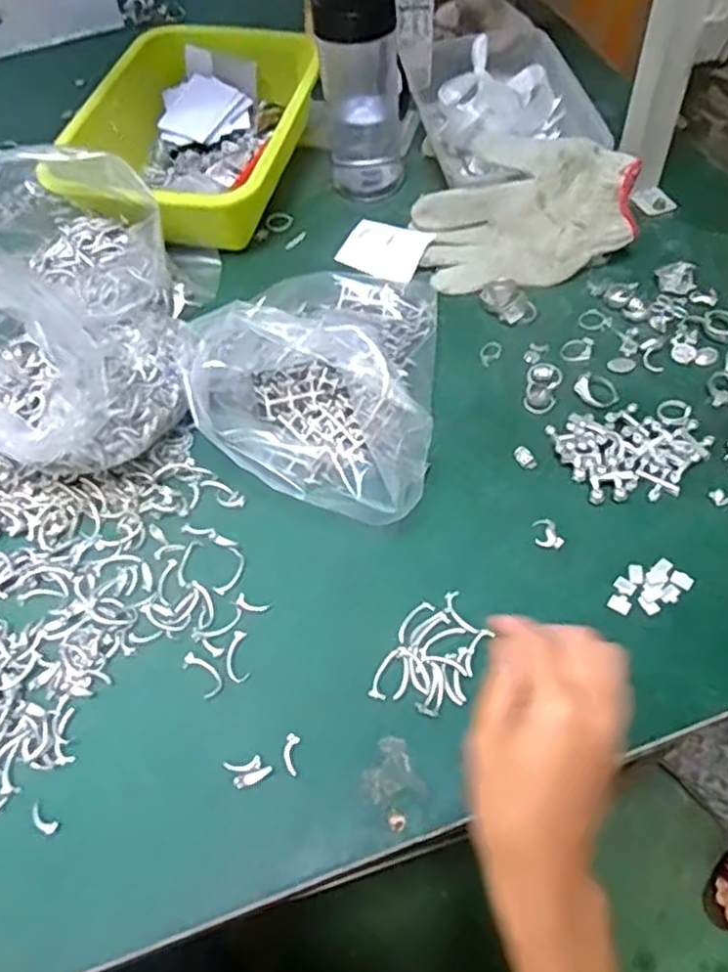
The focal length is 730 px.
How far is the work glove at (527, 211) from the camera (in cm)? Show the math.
Edge pixels: (410, 221), (629, 201)
True span ≈ 18.3 cm
Apparent span = √((629 − 410)² + (221 − 201)²) = 220 px
Distance = focal length × true span ÷ apparent span = 730 × 18.3 ÷ 220 = 60.7 cm
